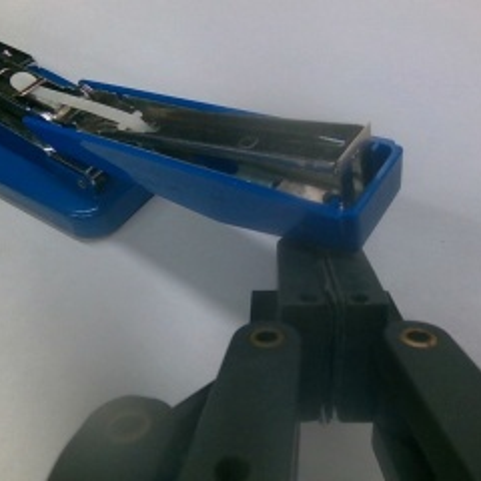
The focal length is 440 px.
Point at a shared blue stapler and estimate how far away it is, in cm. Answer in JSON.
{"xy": [75, 147], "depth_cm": 13.2}
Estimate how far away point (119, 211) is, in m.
0.143
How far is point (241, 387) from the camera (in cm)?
6.0
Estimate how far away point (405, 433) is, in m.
0.064
